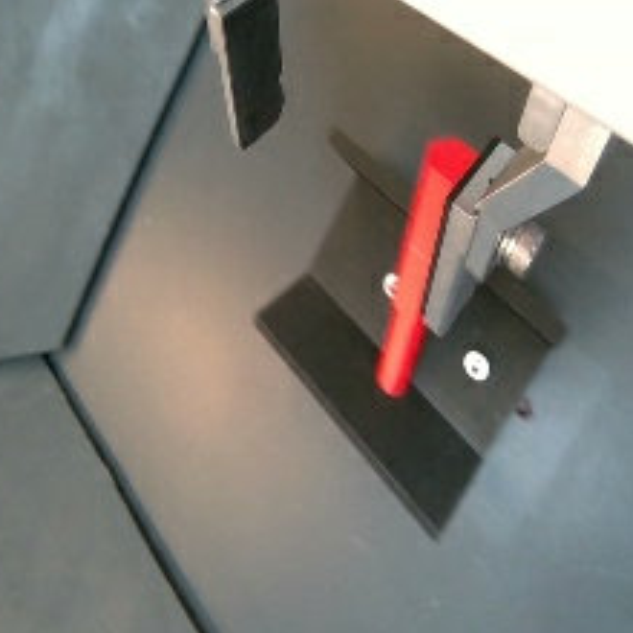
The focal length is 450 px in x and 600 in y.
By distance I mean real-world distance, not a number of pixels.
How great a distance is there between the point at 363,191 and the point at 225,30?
125 millimetres

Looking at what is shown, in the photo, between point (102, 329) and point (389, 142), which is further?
point (102, 329)

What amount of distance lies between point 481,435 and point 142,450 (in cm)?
22.6

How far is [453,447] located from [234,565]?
5.87 inches

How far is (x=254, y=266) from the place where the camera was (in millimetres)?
283

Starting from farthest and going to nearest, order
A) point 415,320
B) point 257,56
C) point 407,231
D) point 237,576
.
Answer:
1. point 237,576
2. point 407,231
3. point 415,320
4. point 257,56

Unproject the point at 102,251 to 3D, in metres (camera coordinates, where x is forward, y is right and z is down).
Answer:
(0.341, -0.164, -0.037)

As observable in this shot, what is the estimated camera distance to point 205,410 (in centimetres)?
29.4

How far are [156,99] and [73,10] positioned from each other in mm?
63

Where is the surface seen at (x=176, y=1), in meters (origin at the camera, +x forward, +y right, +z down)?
(0.294, -0.094, -0.159)

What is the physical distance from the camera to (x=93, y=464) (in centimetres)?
32.2

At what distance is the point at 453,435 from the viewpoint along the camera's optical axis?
22.0 centimetres

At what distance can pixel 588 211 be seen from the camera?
0.21 meters

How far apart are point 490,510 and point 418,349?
0.07 m

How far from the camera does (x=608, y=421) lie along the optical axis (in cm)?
20.1

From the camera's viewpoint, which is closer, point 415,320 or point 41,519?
point 415,320

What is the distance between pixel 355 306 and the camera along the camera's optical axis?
24.6 centimetres

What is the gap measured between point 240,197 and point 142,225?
3.37 inches

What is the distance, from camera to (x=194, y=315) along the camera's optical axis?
0.989ft

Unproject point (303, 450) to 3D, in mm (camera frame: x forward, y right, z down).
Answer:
(264, -8, 58)

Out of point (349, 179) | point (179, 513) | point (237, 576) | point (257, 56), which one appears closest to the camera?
point (257, 56)

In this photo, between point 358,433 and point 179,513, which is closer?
point 358,433

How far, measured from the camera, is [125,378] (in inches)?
12.82
